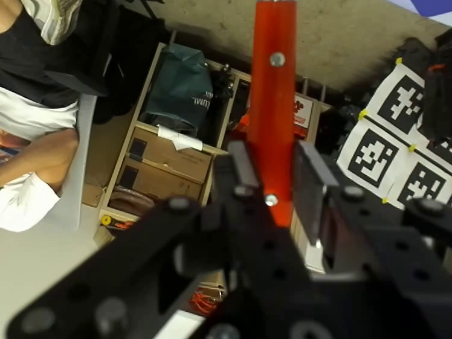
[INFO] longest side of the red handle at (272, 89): 68 millimetres
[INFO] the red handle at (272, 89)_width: 16 millimetres
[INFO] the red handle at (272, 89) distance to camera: 155 millimetres
